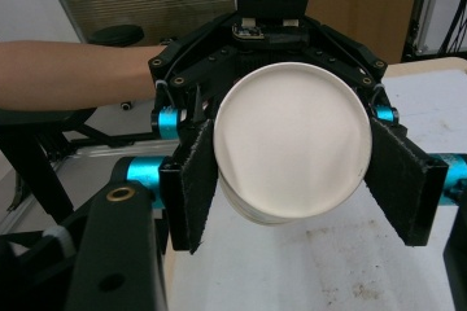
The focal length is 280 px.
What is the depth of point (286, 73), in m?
0.102
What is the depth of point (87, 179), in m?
1.416
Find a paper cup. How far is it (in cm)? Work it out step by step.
Position in the image: (292, 139)
Endpoints: (276, 64), (307, 216)
Size in pixels = √((307 - 276)² + (216 - 64)²) = 155 px
Real size ≈ 5.5 cm
Distance from the camera = focal length · real size / size in pixels = 280 · 5.5 / 155 = 9.9 cm
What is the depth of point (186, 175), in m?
0.075
